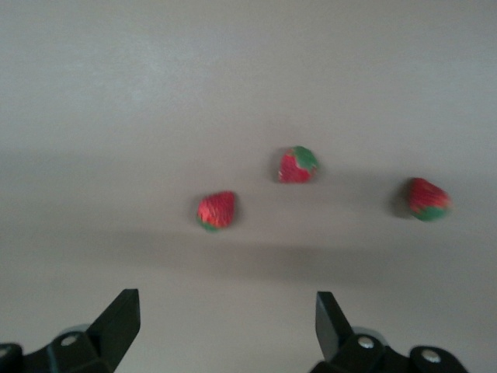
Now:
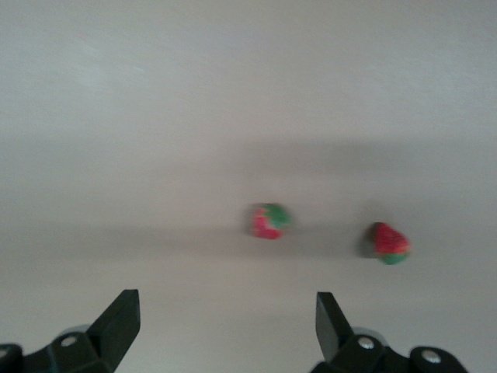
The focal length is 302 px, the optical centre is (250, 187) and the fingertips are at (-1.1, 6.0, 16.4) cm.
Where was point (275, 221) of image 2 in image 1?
[305, 160]
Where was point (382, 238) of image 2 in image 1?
[419, 192]
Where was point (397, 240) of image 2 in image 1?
[437, 193]
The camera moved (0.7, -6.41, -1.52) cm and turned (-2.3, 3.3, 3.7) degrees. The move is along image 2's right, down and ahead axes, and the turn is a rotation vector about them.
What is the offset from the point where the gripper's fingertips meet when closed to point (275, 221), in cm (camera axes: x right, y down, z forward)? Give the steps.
Same point in image 1: (305, 160)
Lens distortion: small
Corrected for the turn = (305, 160) rotated by (2.3, -3.3, -3.7) degrees = (285, 145)
Disparity in y = 145 − 221 = -76 px
Pixels from centre = 145 − 187 = -42 px
Depth = (focal length × move down − pixels from centre × move ahead) / disparity = (302 × (-6.41) − (-42) × (-1.52)) / (-76) = (-1935.82 − 63.84) / (-76) = -1999.66 / (-76) = 26.3 cm
Right of the camera = (x − centre x) × depth / focal length = (275 − 250) × 26.3 / 302 = 2.2 cm
Down from the camera = (y − centre y) × depth / focal length = (221 − 187) × 26.3 / 302 = 3.0 cm
Offset = (right, down, depth) − fingertips = (2.2, 3.0, 26.3) − (-1.1, 6.0, 16.4) = (3.3, -3.0, 9.9) cm
Would closing now pinch that exact spot? no
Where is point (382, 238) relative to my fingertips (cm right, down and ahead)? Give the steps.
Same point in image 1: (419, 192)
Lens distortion: small
Corrected for the turn = (419, 192) rotated by (2.3, -3.3, -3.7) degrees = (397, 170)
Disparity in y = 170 − 238 = -68 px
Pixels from centre = 170 − 187 = -17 px
Depth = (focal length × move down − pixels from centre × move ahead) / disparity = (302 × (-6.41) − (-17) × (-1.52)) / (-68) = (-1935.82 − 25.84) / (-68) = -1961.66 / (-68) = 28.8 cm
Right of the camera ≈ 12.7 cm
Down from the camera ≈ 5.0 cm
Offset = (right, down, depth) − fingertips = (12.7, 5.0, 28.8) − (-1.1, 6.0, 16.4) = (13.8, -1.0, 12.4) cm
Would closing now pinch that exact spot? no
